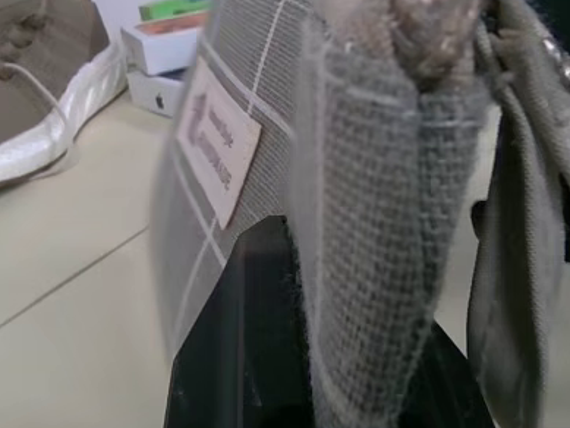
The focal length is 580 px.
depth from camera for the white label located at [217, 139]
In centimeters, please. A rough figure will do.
13
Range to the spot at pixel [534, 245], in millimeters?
73
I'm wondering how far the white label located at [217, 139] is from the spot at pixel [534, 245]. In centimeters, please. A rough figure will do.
8
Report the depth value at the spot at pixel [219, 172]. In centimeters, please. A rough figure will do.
13
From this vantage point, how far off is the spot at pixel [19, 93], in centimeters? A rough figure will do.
34
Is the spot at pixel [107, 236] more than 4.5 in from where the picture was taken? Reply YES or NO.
YES
